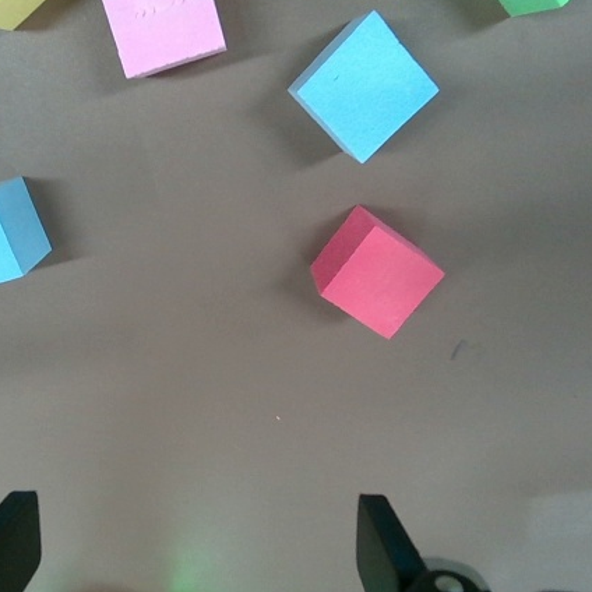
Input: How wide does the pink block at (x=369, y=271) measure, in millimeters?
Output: approximately 79 mm
